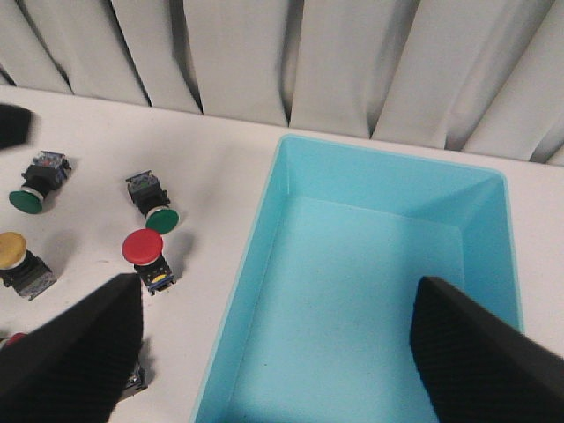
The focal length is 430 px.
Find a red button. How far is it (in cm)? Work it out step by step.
Pixel: (142, 248)
Edges: (122, 246), (162, 246)
Size in pixels = 162 - 122 = 40 px
Real size ~ 3.8 cm
Depth = focal length * real size / size in pixels = 430 * 3.8 / 40 = 40.9 cm
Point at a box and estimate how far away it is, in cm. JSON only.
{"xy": [355, 222], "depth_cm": 52.4}
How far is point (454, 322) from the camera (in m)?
0.094
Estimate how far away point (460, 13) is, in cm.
41.6
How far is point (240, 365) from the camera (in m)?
0.427
